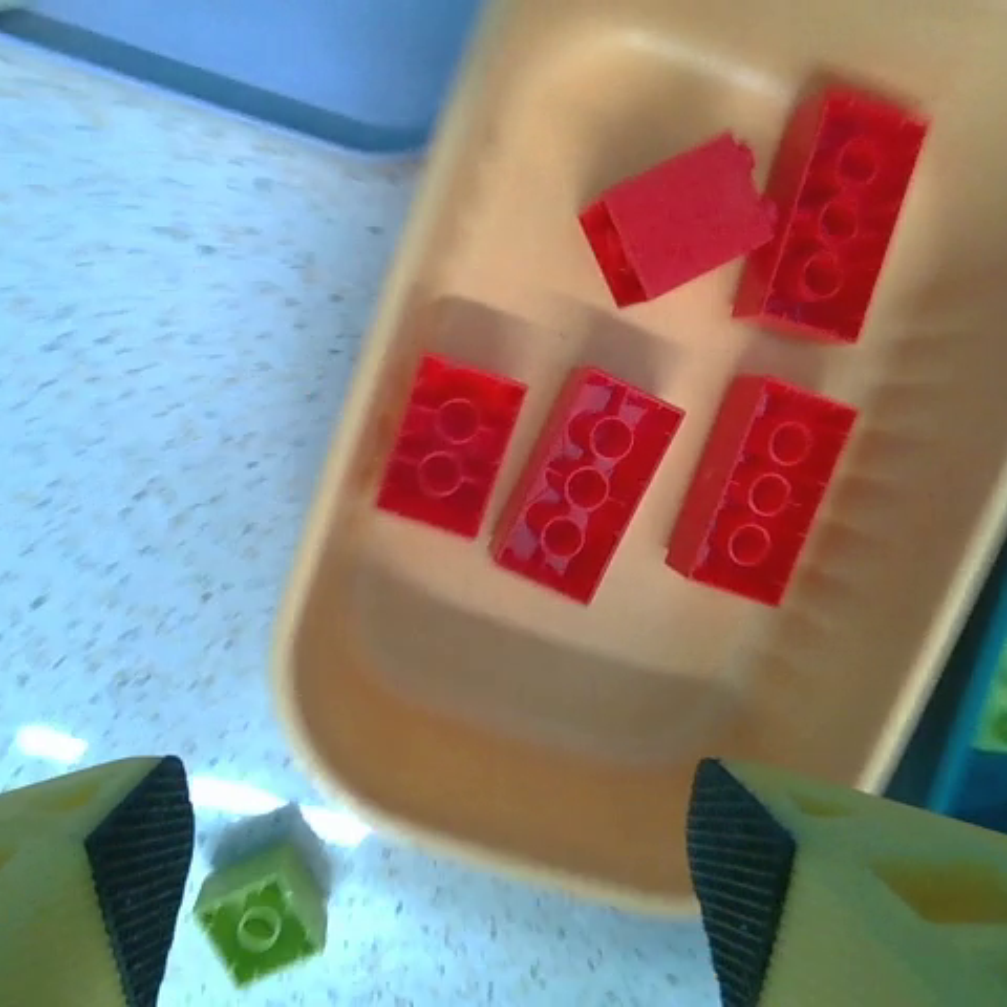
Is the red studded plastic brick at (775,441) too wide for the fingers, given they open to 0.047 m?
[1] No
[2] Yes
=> [1]
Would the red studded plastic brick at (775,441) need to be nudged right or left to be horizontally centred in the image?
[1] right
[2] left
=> [2]
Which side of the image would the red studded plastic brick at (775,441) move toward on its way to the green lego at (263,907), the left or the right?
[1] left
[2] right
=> [1]
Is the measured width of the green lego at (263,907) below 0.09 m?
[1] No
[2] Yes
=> [2]
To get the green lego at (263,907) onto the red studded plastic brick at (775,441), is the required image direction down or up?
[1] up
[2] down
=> [1]
